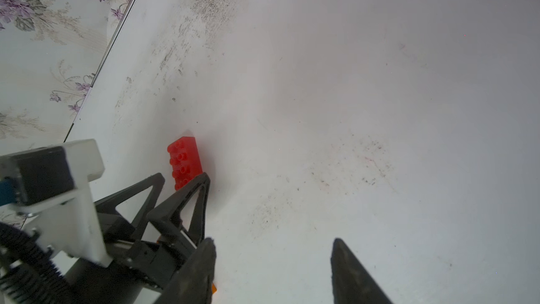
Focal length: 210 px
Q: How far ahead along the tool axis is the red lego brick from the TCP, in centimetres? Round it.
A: 17 cm.
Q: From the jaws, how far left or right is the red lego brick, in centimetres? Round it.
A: Left: 11 cm.
